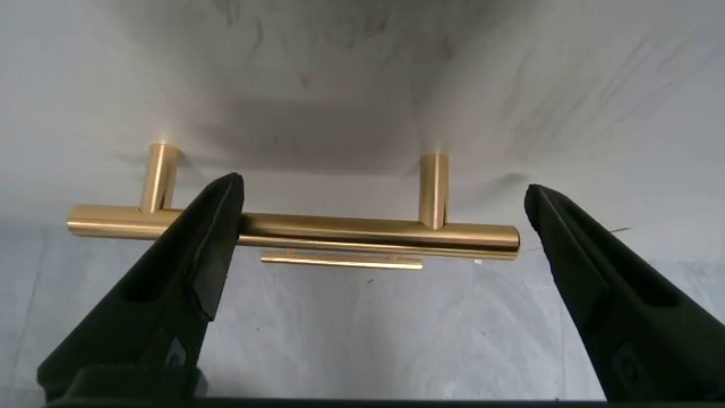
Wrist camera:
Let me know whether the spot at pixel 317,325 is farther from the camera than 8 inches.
yes

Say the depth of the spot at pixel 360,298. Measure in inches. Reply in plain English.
19.0 inches from the camera.

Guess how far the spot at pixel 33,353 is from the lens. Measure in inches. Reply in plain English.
I'd say 19.2 inches.

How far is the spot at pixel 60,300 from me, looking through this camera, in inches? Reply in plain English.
Estimated at 19.5 inches.

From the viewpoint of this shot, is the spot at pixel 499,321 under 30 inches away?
yes

